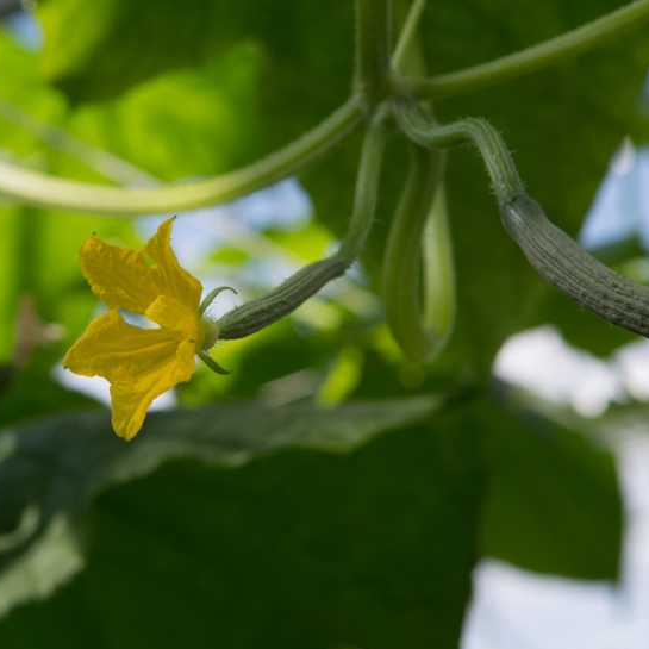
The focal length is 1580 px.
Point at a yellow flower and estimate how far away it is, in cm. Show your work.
Position in the image: (132, 344)
Edges: (132, 437), (166, 220)
Span in the image = √((166 - 132)² + (437 - 220)²) = 220 px
Actual span ≈ 3.8 cm
Distance from the camera = focal length · actual span / span in the image = 1580 · 3.8 / 220 = 27.3 cm
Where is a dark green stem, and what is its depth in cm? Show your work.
Position in the image: (325, 266)
Edges: (239, 337), (387, 128)
Span in the image = √((387 - 239)² + (337 - 128)²) = 256 px
Actual span ≈ 4.5 cm
Distance from the camera = focal length · actual span / span in the image = 1580 · 4.5 / 256 = 27.8 cm
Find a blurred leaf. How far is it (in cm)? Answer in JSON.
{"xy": [31, 506], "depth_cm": 42.6}
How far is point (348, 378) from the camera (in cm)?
56.4
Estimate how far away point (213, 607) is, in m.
0.508
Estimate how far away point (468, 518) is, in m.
0.456
